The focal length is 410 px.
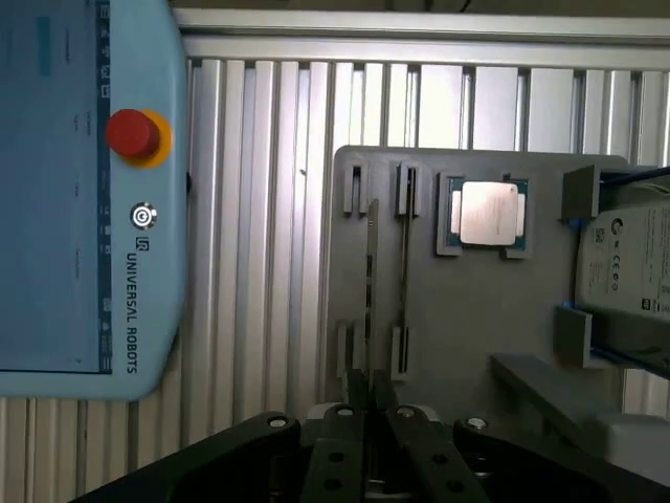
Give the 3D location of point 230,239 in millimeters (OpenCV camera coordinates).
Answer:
(-77, -12, 306)

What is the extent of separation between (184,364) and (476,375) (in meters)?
0.21

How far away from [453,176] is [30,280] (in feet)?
0.97

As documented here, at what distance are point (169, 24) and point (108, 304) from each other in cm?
18.8

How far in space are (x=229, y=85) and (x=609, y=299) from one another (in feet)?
0.96

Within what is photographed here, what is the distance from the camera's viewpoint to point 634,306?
0.740 ft

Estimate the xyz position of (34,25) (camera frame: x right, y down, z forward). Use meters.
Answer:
(-0.199, -0.153, 0.270)

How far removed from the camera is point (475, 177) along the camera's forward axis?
0.29 metres

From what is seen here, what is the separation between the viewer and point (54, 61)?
270 mm

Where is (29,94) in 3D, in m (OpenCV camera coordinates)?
(-0.204, -0.108, 0.272)

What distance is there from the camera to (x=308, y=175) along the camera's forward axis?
0.30 metres

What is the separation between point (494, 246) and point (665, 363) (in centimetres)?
11.6

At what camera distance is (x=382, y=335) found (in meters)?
0.29

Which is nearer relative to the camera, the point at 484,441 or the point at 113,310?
the point at 484,441

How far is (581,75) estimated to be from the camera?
0.30m

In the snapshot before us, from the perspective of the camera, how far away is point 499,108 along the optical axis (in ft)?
0.97

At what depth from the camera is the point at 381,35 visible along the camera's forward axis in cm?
30.1

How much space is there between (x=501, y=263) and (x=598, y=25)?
18.3 cm

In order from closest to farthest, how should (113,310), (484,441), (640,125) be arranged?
(484,441), (113,310), (640,125)

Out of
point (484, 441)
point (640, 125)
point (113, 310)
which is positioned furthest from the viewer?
point (640, 125)

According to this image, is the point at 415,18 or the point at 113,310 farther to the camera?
the point at 415,18

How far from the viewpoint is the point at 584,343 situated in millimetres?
252

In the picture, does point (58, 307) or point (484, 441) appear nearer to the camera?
point (484, 441)
